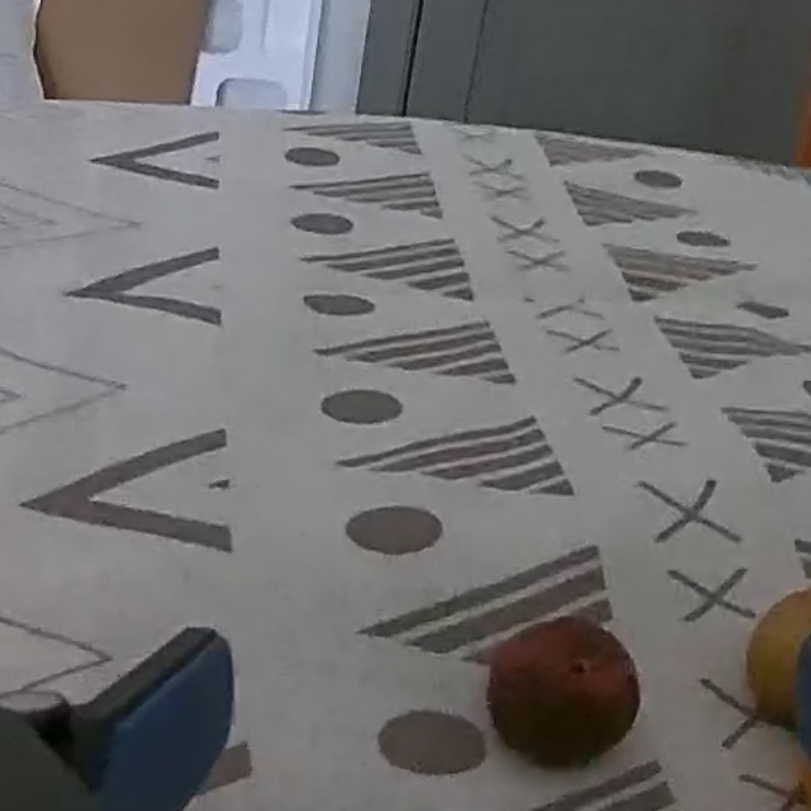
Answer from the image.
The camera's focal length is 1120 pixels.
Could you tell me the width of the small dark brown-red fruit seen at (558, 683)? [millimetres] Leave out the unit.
25
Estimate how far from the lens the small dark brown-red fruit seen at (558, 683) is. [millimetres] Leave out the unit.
181
